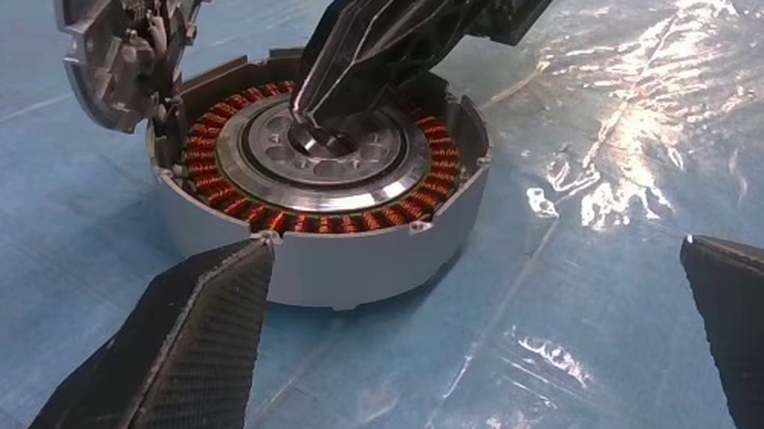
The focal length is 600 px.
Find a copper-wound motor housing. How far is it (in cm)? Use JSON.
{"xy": [365, 225], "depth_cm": 14.9}
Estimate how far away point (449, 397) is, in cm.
14.0
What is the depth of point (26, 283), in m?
0.150
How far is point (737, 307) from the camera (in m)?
0.083
